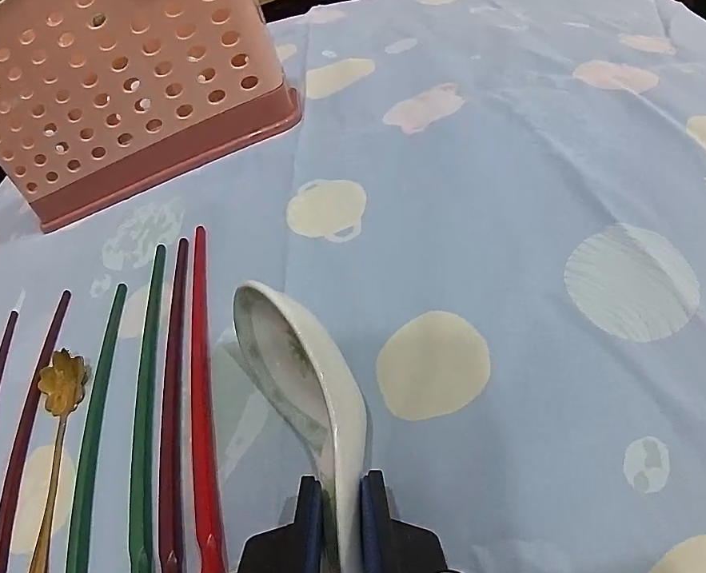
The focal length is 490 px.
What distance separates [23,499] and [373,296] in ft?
0.517

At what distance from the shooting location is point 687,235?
0.474 feet

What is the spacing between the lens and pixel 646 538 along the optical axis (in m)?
0.091

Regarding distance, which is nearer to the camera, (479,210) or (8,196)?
(479,210)

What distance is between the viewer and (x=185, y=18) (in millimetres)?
217

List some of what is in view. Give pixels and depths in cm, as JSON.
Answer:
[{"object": "white ceramic spoon", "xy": [301, 376], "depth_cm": 14.4}, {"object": "gold flower-headed spoon", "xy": [57, 448], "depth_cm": 16.3}, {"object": "pink perforated utensil holder", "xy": [117, 81], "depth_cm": 22.8}]

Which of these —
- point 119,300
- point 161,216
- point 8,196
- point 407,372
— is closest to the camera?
point 407,372

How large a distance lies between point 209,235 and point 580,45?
0.246 meters

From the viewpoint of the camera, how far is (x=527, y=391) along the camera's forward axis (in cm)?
12.6

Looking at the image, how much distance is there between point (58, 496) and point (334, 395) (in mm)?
115

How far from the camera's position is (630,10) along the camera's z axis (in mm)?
298

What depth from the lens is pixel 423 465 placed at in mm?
121

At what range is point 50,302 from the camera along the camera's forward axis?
22.9 cm

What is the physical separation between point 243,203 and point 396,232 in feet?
0.266

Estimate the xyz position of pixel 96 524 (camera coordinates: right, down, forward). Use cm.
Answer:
(-8.6, 7.6, 13.5)

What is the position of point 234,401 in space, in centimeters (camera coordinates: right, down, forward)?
(-3.8, 3.6, 15.2)

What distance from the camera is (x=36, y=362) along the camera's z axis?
0.661 feet

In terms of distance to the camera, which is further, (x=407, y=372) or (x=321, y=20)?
(x=321, y=20)
